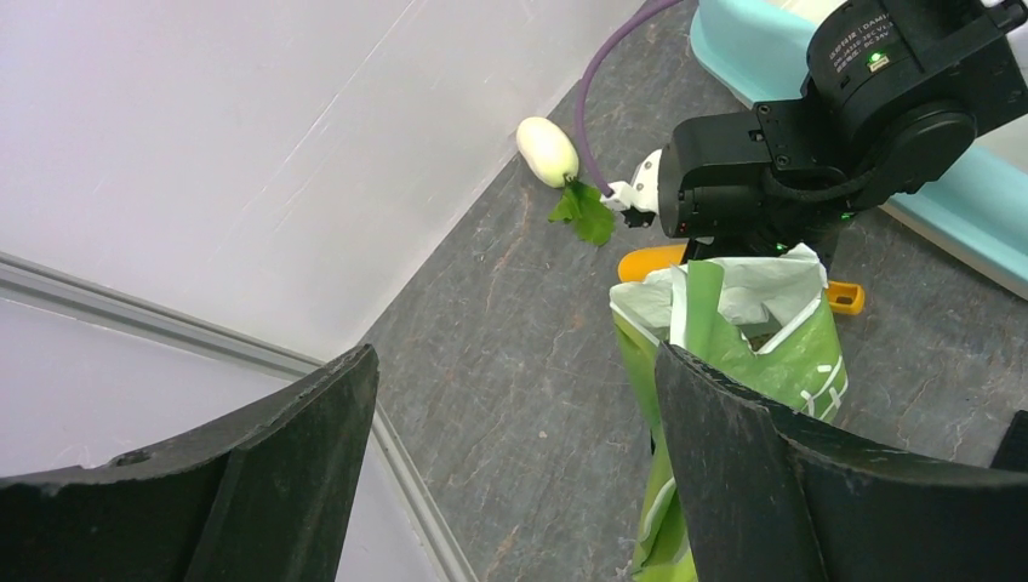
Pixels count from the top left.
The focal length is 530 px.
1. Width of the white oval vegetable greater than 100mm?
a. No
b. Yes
a.
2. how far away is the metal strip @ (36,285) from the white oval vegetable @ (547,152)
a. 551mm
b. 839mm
a.
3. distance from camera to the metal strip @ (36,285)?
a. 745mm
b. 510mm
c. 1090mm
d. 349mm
b.
